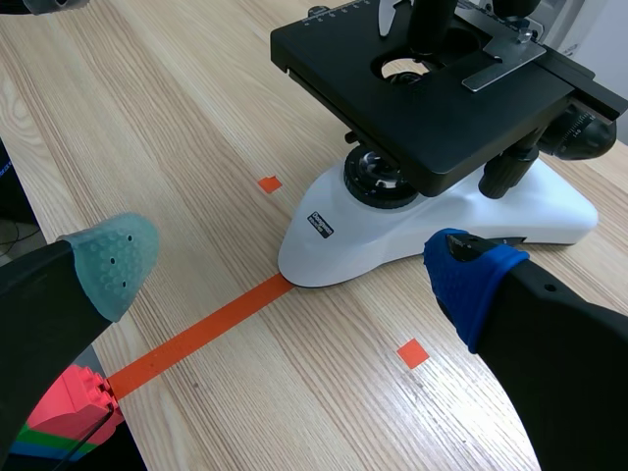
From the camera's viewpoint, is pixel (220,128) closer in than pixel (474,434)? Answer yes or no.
no
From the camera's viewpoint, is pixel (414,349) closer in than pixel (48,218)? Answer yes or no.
yes
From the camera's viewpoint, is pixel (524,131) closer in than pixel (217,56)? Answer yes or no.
yes
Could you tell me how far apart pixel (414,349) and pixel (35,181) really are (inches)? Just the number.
16
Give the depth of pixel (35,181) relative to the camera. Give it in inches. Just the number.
15
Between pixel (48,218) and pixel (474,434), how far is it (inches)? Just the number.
16
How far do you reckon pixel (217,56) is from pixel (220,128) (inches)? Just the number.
5
